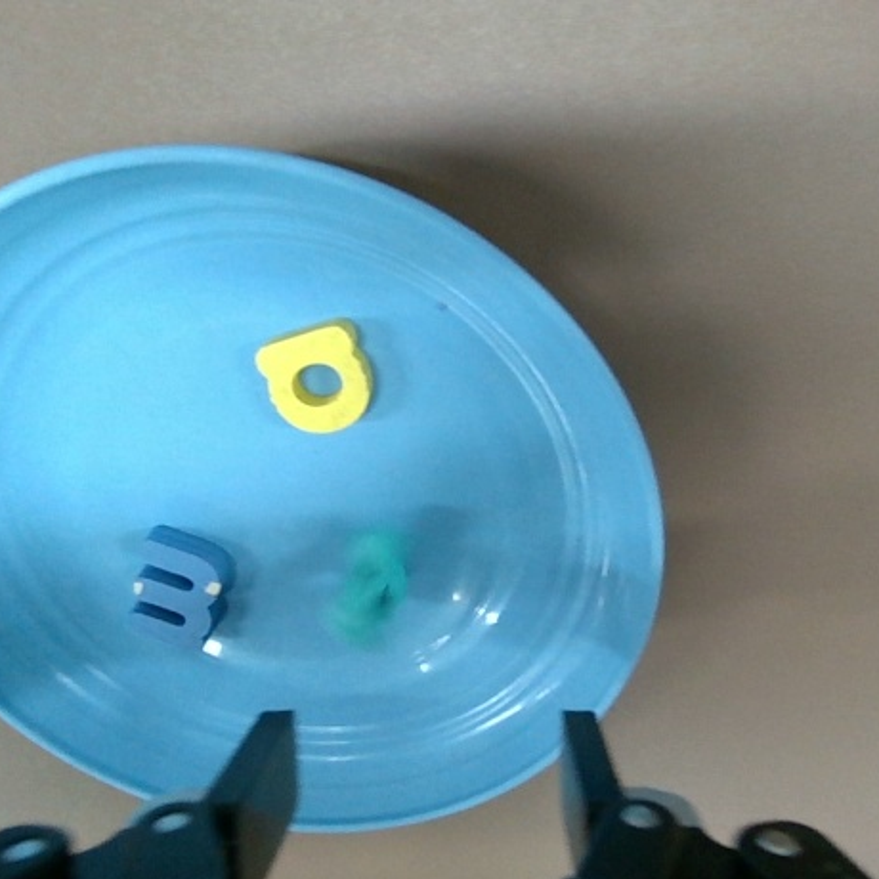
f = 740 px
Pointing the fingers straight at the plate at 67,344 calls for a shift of 0.086 metres left and 0.090 metres up.
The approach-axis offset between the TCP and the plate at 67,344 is 0.019 metres.
